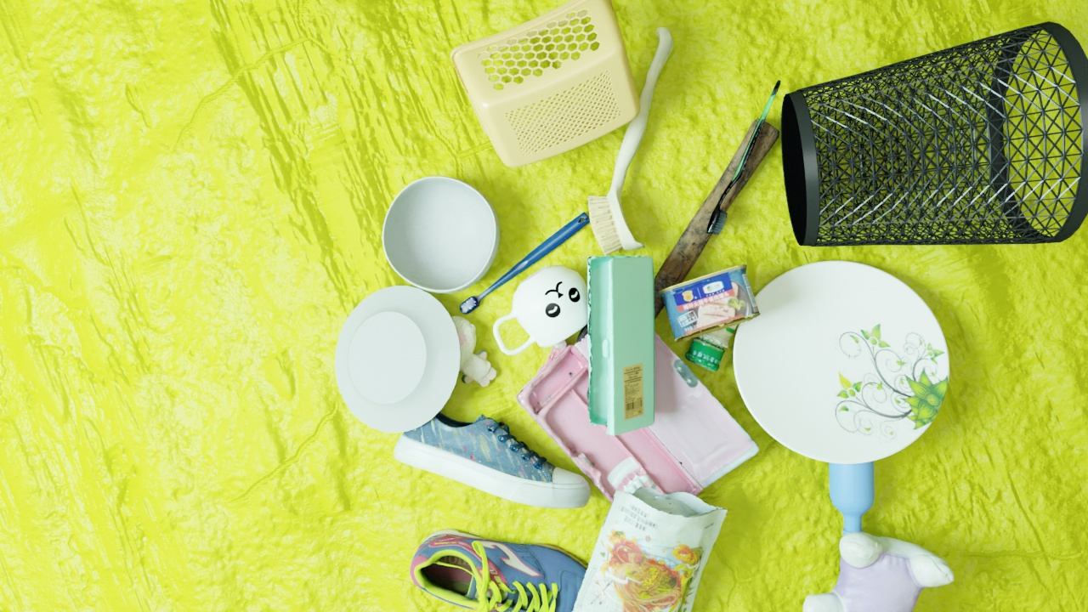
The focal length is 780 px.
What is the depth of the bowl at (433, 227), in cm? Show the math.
Edges: (382, 235), (499, 235)
Physical span across the view ≈ 13.7 cm
Span in pixels = 499 − 382 = 117 px
Distance = focal length × physical span ÷ span in pixels = 780 × 13.7 ÷ 117 = 91.3 cm
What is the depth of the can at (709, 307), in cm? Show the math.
Edges: (668, 316), (752, 291)
Physical span across the view ≈ 9.7 cm
Span in pixels = √((752 − 668)² + (316 − 291)²) = 88 px
Distance = focal length × physical span ÷ span in pixels = 780 × 9.7 ÷ 88 = 86.0 cm
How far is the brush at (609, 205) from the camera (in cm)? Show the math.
Edges: (658, 28), (625, 250)
Physical span across the view ≈ 25.8 cm
Span in pixels = √((658 − 625)² + (250 − 28)²) = 224 px
Distance = focal length × physical span ÷ span in pixels = 780 × 25.8 ÷ 224 = 89.8 cm
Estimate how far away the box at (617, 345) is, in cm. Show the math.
Edges: (620, 255), (619, 434)
Physical span across the view ≈ 18.9 cm
Span in pixels = √((620 − 619)² + (434 − 255)²) = 179 px
Distance = focal length × physical span ÷ span in pixels = 780 × 18.9 ÷ 179 = 82.4 cm
